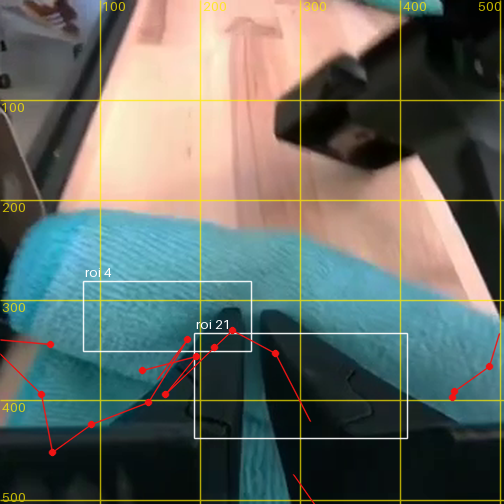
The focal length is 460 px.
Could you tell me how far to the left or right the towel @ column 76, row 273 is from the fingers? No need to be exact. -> left: 4 centimetres
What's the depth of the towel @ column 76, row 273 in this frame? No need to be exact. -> 10 centimetres
